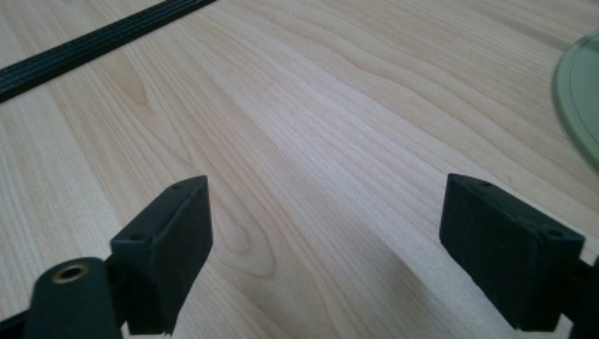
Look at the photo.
How far away does the strip at (91, 43) sit from the point where this was shot? No need to be exact. Write numbers in words. twenty centimetres
distance the surface at (139, 113) and the strip at (91, 43)
No need to be exact. Write numbers in words. eight centimetres
In three-dimensional space, how far apart are the surface at (276, 221) and the surface at (96, 75)? No need to be exact. Write numbers in words. fifteen centimetres
How much distance separates the camera from the surface at (139, 113)? No need to be exact. Write numbers in words. seventeen centimetres
